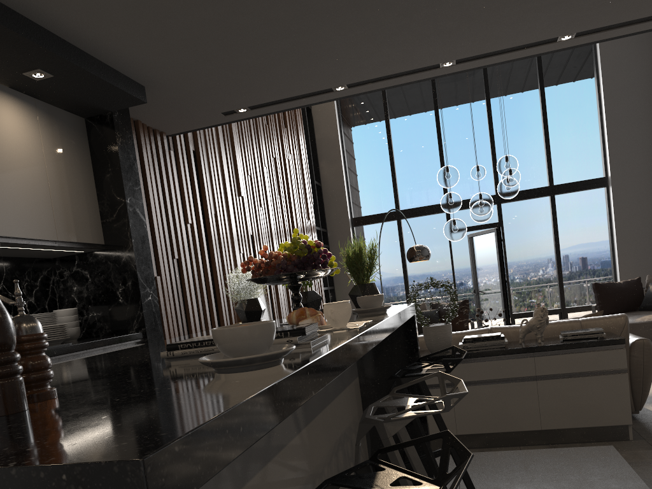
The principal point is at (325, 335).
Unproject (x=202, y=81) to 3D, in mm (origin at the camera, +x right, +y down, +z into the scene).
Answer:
(-768, -1575, 3456)

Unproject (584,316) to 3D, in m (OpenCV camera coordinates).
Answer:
(2.03, -0.15, 4.37)

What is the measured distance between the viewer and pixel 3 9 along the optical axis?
237 centimetres

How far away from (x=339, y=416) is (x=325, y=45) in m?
2.21

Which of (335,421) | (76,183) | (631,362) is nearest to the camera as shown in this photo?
(335,421)

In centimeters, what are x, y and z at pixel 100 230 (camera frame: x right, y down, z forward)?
(-145, -68, 358)

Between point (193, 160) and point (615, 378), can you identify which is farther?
point (193, 160)

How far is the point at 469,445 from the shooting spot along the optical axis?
4.03 metres

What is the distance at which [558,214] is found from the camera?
9.36 metres

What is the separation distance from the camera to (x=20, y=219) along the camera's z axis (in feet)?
9.64

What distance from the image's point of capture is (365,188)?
397 inches

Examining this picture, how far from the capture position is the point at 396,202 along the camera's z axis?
988 cm

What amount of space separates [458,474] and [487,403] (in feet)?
10.6

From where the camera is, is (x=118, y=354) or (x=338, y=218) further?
(x=338, y=218)

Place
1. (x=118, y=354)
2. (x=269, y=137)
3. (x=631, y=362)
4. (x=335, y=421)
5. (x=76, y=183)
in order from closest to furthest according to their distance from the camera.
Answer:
(x=118, y=354)
(x=335, y=421)
(x=76, y=183)
(x=631, y=362)
(x=269, y=137)

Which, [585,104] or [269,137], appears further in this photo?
[585,104]

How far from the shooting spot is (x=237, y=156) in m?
5.73

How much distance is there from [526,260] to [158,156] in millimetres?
7098

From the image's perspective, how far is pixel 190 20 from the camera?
107 inches

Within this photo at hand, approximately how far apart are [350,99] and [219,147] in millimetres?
5414

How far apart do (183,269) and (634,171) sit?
7.70 m

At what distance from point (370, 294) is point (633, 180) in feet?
27.0

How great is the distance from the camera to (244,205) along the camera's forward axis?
19.1 feet
